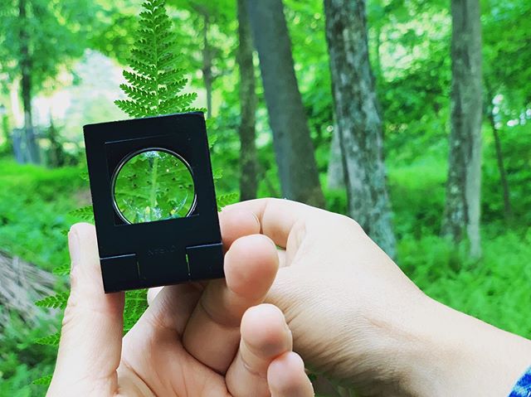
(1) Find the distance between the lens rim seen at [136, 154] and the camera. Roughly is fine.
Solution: Roughly 10 inches.
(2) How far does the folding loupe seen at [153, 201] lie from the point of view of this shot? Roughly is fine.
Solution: Roughly 11 inches.
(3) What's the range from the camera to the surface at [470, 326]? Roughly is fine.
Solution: Roughly 13 inches.
